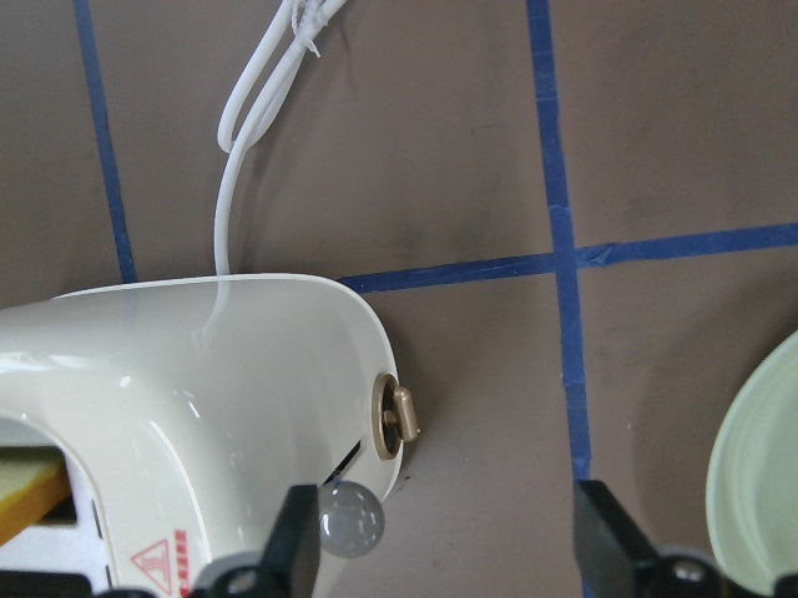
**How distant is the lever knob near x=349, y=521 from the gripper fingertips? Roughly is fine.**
3 cm

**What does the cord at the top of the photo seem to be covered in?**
White plastic or rubber

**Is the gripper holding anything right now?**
No, its jaws are open with nothing clearly gripped between them, though one is right by a clear round knob.

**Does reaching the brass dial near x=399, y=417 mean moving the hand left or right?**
left

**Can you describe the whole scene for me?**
A glossy white toaster-like appliance sits on a brown surface marked with lines of blue tape, with its white cord bundled behind it. Something yellow and orange pokes out of its opening, and part of a pale green round dish shows at the right. Two dark gripper jaws reach in from the bottom edge.

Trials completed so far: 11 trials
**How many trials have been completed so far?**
11 trials

